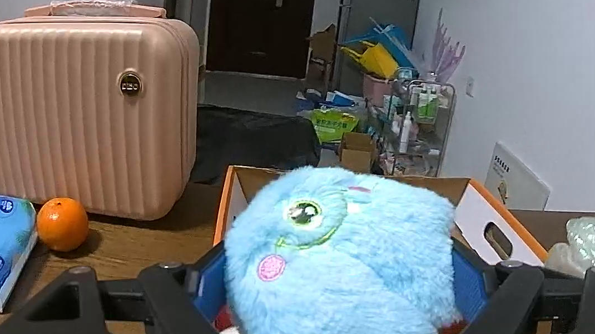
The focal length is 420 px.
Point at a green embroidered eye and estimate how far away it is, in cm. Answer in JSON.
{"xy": [305, 214], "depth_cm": 13.3}
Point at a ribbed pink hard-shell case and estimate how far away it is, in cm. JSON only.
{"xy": [84, 116], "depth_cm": 40.1}
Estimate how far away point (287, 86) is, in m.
4.503
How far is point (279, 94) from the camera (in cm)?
418.4
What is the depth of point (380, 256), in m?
0.124
